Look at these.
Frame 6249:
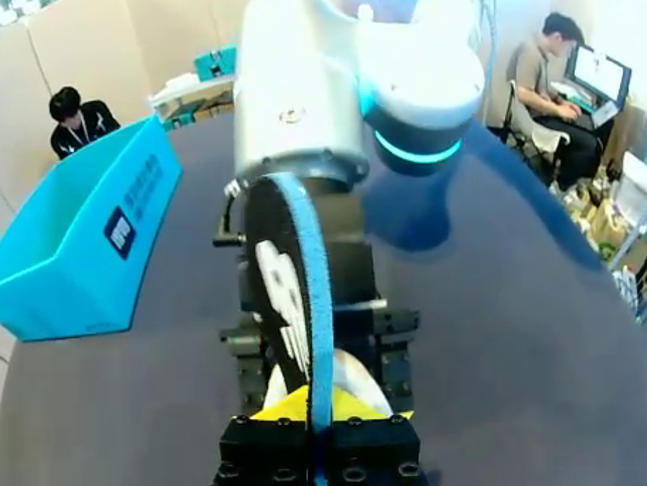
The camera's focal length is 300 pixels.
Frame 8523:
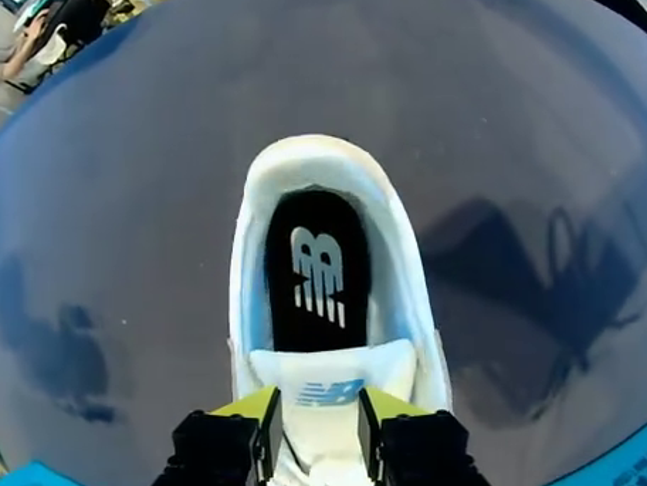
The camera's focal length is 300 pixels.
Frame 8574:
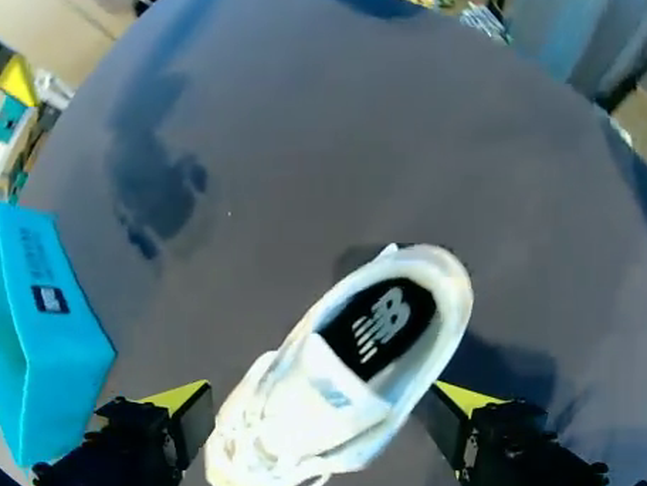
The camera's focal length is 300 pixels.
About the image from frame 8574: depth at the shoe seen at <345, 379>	14.9 cm.
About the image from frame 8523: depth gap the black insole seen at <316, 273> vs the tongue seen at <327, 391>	5.5 cm.
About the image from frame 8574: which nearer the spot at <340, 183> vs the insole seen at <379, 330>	The insole seen at <379, 330>.
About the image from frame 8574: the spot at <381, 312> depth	17.9 cm.
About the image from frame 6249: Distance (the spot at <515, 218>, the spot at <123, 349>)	54.1 cm.
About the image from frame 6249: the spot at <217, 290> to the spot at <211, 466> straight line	19.7 cm.
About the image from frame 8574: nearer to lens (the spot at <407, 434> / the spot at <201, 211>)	The spot at <407, 434>.
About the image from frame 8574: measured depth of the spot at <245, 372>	26.8 cm.
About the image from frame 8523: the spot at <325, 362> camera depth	10.7 cm.
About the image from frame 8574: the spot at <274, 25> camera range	36.3 cm.
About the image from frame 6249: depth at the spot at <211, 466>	19.6 cm.
